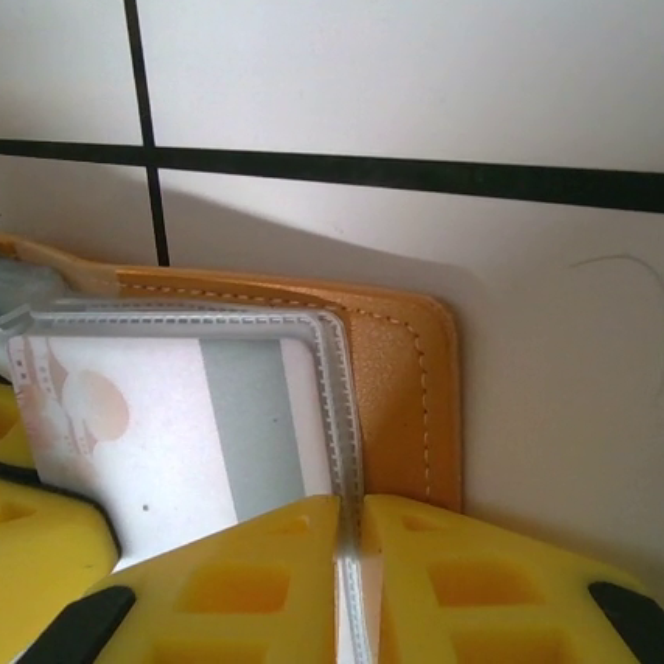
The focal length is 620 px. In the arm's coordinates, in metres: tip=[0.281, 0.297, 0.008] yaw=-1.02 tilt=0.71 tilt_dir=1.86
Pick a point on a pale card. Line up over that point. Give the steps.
Pale card: pixel (179, 431)
Going straight down, the gripper lands at: (362, 524)
Error right in the image: about -0.027 m
Error up in the image: about 0.012 m
Image right, in the arm's axes = (cos(yaw), sin(yaw)) = (cos(-1.02), sin(-1.02)) = (0.523, -0.852)
Image up, in the arm's axes = (-sin(yaw), cos(yaw)) = (0.852, 0.523)
Move = error right * image right + error up * image up = -0.027 * (0.523, -0.852) + 0.012 * (0.852, 0.523) = (-0.004, 0.029) m
Target = tip + move = (0.281, 0.297) + (-0.004, 0.029) = (0.277, 0.326) m
Distance to move = sqrt((-0.004)^2 + 0.029^2) = 0.029 m
Lined up before moving (within 0.02 m)? 0.029 >= 0.02, so no
